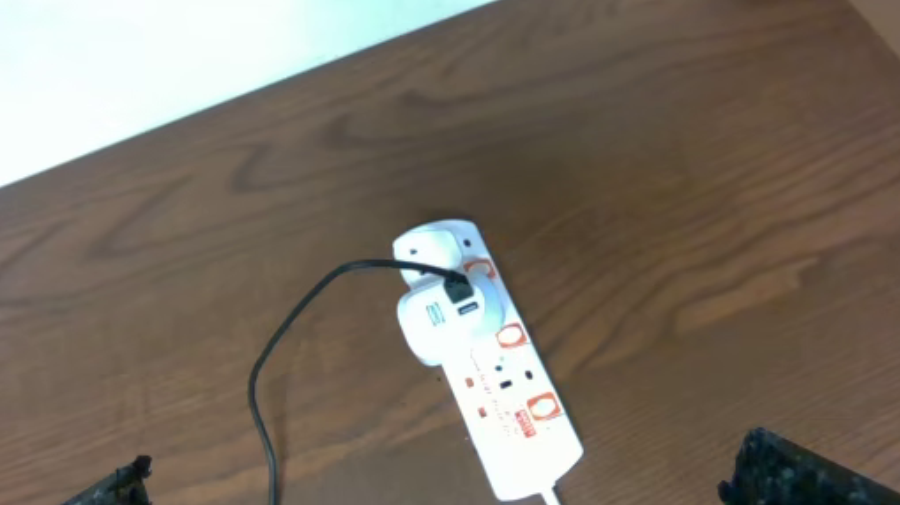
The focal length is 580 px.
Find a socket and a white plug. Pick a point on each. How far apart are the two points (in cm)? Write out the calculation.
Socket: pixel (508, 394), depth ≈ 39.7 cm
White plug: pixel (432, 324), depth ≈ 38.3 cm
Difference across the image ≈ 7.2 cm
Depth difference = 39.7 - 38.3 = 1.4 cm
Distance = sqrt(difference across the image^2 + depth difference^2) = sqrt(7.2^2 + 1.4^2) = 7.3 cm
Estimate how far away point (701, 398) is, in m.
0.411
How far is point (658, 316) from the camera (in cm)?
43.6
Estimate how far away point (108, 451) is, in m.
0.436
